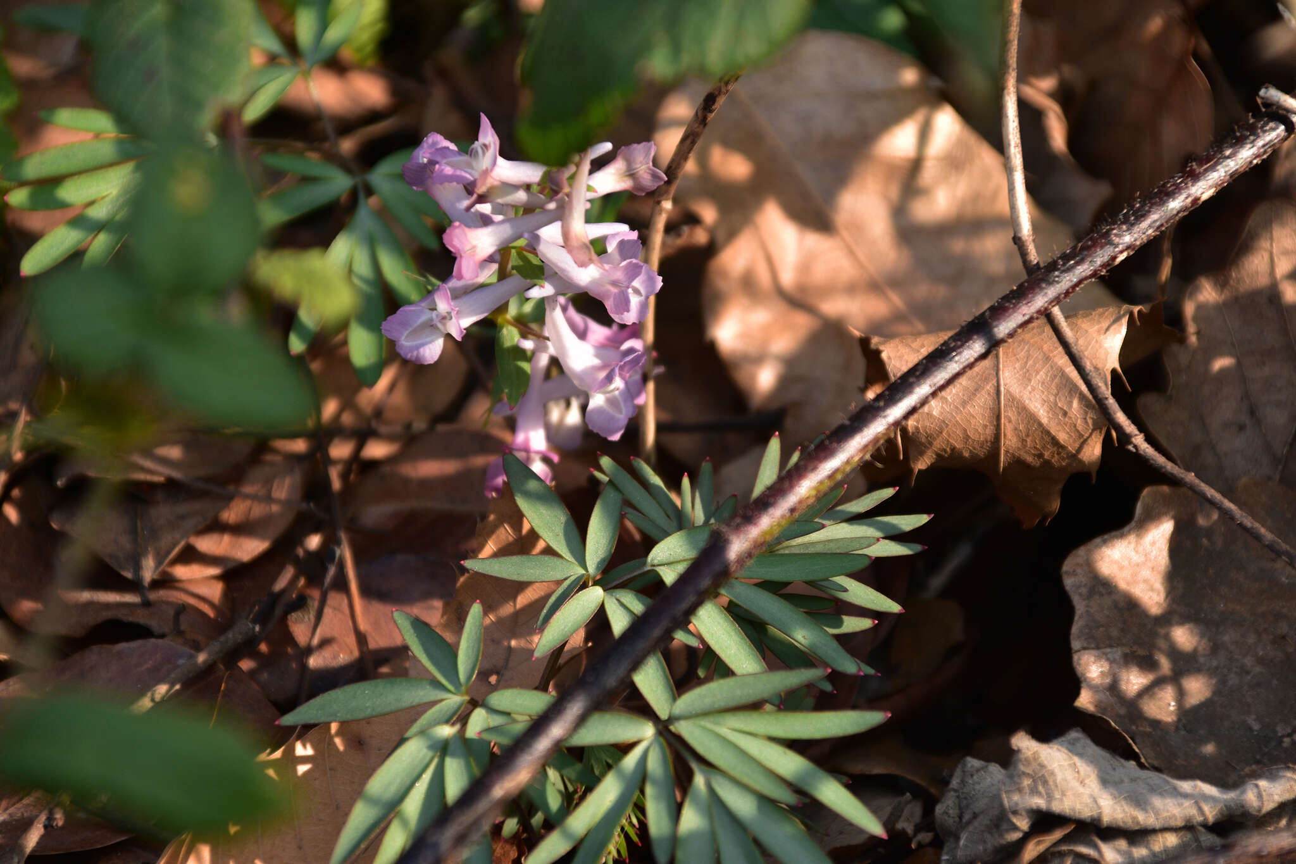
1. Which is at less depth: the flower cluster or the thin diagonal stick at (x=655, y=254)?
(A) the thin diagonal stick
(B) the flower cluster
(B)
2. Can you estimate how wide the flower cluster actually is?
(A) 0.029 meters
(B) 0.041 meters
(B)
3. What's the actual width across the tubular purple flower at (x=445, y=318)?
0.008 meters
